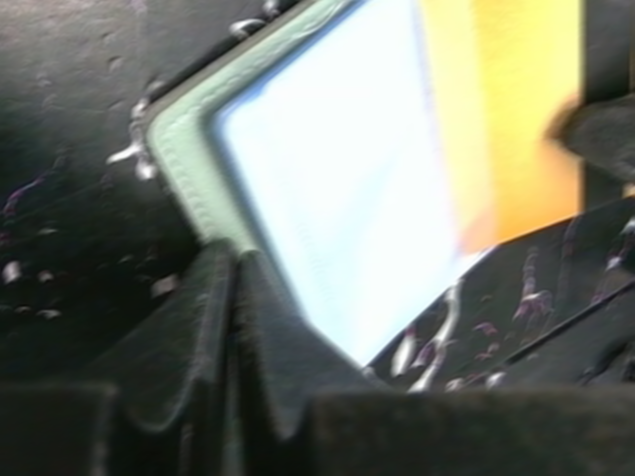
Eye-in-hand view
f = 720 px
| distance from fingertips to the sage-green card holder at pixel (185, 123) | 0.036 m. |
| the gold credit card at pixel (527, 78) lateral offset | 0.066 m right. |
